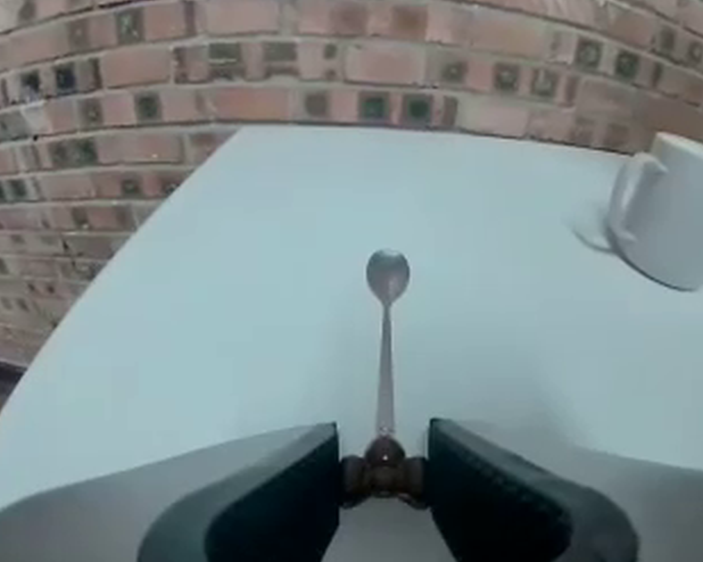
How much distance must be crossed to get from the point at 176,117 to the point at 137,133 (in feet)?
0.243

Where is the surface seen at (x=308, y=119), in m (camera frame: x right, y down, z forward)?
(-0.065, -0.228, 0.455)

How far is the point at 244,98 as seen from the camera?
1.433 ft

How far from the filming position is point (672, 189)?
15.7cm

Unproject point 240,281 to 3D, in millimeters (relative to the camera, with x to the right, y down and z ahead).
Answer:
(-64, 1, 197)

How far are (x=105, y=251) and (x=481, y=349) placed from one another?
2.298 feet

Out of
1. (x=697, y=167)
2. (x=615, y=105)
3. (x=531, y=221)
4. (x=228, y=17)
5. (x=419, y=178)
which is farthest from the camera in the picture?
(x=615, y=105)

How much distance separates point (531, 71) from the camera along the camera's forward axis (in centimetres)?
39.7

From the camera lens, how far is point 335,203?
0.274m

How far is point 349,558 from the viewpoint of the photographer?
0.095m

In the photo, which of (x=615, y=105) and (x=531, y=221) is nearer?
(x=531, y=221)

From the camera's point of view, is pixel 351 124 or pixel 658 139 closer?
pixel 658 139

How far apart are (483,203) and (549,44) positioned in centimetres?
32.2

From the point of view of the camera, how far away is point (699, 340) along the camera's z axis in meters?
0.151

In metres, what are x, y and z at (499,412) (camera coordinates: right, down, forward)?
(0.060, 0.057, 0.132)

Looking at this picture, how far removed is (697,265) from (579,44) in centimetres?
40.0

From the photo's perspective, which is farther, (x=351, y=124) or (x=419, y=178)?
(x=351, y=124)

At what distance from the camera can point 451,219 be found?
256mm

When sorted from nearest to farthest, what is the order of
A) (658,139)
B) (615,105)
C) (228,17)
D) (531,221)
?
(658,139), (531,221), (228,17), (615,105)

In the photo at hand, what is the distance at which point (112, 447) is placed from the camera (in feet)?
0.387

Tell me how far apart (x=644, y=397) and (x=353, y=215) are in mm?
220

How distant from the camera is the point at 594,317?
0.566ft

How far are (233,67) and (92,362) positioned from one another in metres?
0.422
